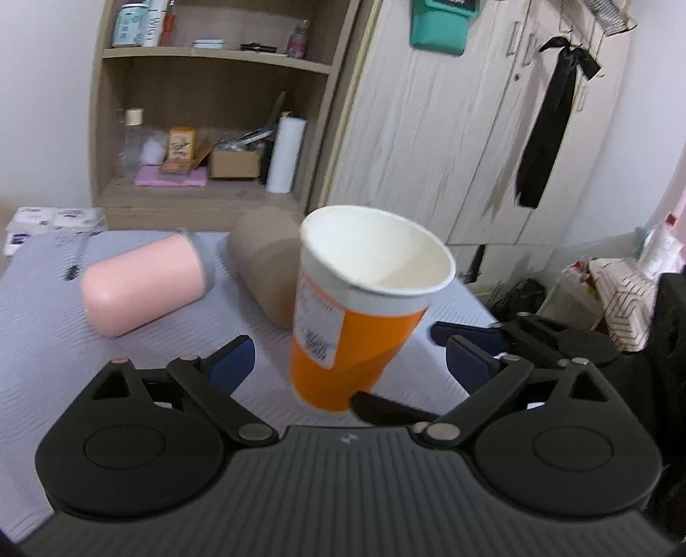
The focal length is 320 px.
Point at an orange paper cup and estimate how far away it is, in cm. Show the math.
Location: (372, 269)
Edge pixels: (291, 367), (402, 217)
Apparent size = √((402 − 291)² + (367 − 217)²) = 187 px
Actual size ≈ 12.1 cm
Distance from the camera = focal length × actual size / apparent size = 320 × 12.1 / 187 = 20.7 cm
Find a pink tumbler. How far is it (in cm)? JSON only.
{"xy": [136, 287], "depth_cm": 20.4}
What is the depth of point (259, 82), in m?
0.743
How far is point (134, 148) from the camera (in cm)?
61.0
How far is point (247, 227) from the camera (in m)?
0.280
